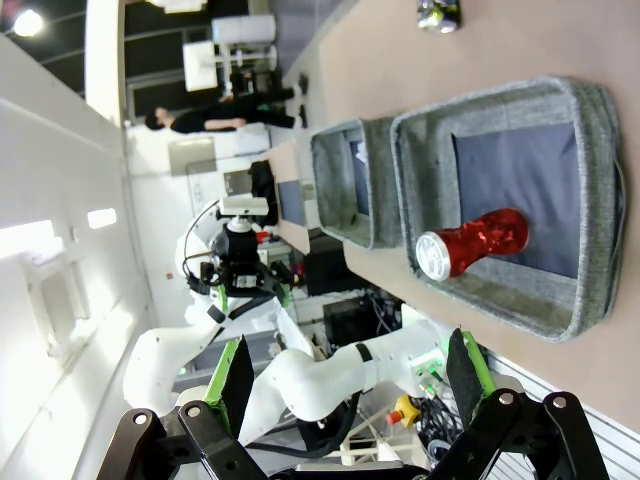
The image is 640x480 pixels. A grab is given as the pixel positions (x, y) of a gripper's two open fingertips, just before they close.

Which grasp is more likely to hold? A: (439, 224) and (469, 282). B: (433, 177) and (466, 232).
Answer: A

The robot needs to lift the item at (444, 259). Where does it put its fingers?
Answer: [[447, 217], [462, 285]]

